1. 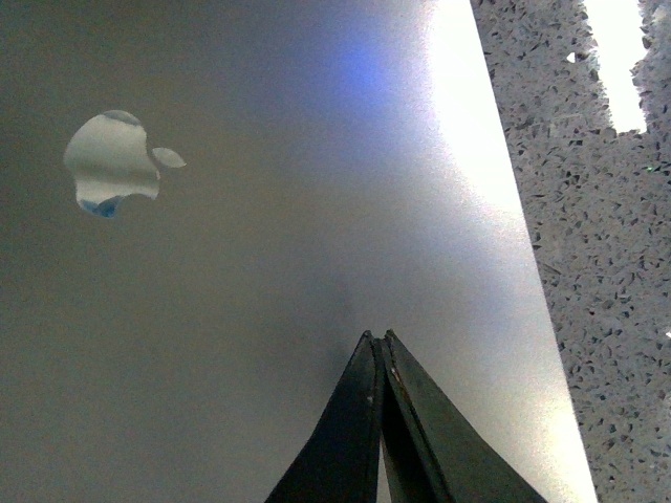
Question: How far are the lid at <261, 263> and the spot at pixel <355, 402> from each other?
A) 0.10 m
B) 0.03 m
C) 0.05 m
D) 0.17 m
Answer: C

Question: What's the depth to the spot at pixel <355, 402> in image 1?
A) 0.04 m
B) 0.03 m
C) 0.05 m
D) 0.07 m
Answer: D

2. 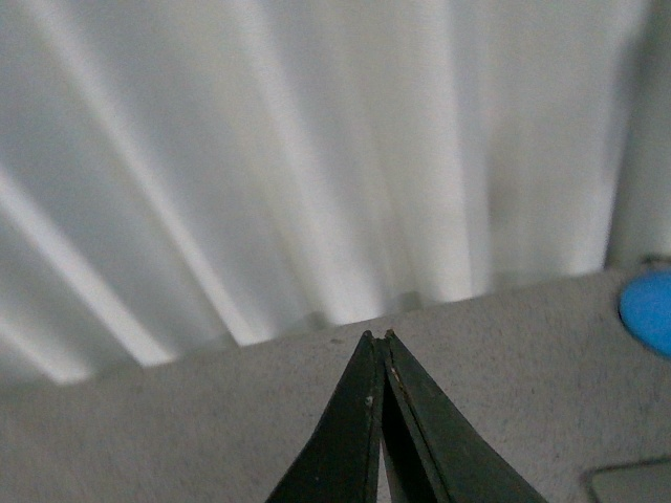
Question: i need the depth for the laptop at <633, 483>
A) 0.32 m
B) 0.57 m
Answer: A

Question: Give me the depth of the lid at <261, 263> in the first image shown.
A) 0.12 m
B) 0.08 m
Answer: A

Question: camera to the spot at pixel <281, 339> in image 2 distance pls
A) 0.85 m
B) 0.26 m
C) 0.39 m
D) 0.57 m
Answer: D

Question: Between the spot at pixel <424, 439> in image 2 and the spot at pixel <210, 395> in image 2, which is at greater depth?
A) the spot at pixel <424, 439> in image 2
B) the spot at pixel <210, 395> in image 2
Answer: B

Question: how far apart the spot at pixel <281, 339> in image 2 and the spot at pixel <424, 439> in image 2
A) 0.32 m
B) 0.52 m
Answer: B

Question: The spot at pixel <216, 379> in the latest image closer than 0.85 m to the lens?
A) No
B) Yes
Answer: B

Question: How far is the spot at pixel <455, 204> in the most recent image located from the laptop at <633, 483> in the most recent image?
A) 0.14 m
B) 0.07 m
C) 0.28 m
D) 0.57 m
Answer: C

